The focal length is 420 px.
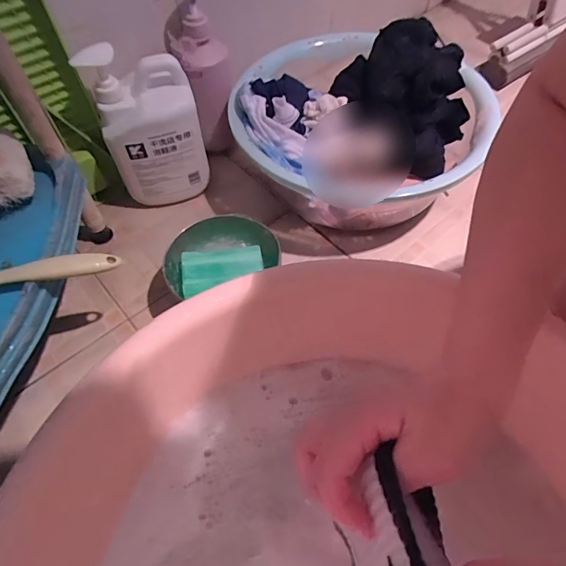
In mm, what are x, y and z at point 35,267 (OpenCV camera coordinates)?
(-254, -16, 427)

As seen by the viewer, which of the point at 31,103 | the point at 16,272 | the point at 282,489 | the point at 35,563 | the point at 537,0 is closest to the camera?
the point at 35,563

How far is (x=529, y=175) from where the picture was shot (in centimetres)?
28.1

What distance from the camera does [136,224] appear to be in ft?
2.20

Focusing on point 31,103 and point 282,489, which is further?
point 31,103

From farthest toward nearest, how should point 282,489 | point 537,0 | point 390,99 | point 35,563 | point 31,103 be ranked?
point 537,0 > point 390,99 > point 31,103 > point 282,489 > point 35,563

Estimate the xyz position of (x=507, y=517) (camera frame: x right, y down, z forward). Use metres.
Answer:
(0.216, 0.226, 0.400)

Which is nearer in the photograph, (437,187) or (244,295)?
(244,295)

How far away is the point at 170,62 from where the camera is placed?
0.56 m

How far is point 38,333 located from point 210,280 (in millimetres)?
200

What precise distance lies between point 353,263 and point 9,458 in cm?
45.5

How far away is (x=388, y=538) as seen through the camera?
0.20 m

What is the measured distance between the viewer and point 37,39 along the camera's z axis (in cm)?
50.6

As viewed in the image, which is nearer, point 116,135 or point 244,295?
point 244,295

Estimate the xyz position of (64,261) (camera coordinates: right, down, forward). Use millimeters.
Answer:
(-230, -22, 438)

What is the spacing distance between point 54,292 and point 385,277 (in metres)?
0.36

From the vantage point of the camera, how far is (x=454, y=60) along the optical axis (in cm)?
61.1

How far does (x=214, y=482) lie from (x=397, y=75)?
54.7cm

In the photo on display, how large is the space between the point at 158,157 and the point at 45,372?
333mm

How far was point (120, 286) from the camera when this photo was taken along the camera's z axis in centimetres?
59.7

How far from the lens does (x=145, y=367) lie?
1.180 ft

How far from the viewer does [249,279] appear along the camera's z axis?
15.60 inches

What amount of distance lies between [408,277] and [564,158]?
6.60 inches
